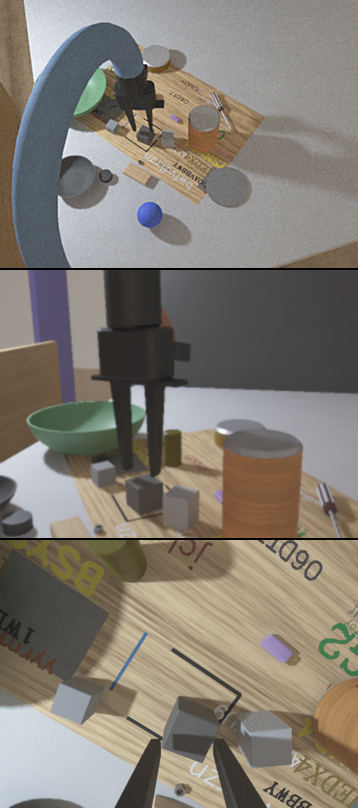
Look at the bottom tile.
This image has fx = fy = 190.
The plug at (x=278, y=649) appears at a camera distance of 154 millimeters.
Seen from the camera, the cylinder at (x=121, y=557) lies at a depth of 107 millimeters.
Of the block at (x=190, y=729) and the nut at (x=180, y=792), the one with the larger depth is the nut.
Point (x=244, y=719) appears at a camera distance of 157 millimeters.
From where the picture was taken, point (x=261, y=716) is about 159 millimeters away.
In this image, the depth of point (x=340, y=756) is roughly 146 millimeters.
